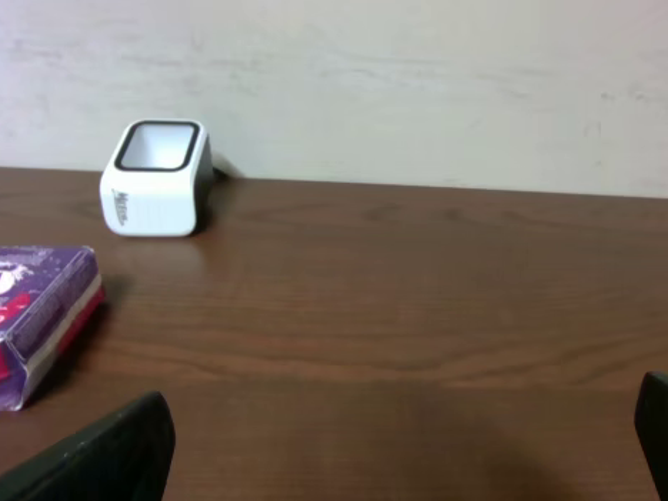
Question: Along the gripper's forward direction, how far do the fingertips have left to the box @ <19, 291>?
Answer: Approx. 181 mm.

Question: Where does the box @ <19, 291> sit, left or right, with respect to the gripper?
Answer: The box @ <19, 291>? left.

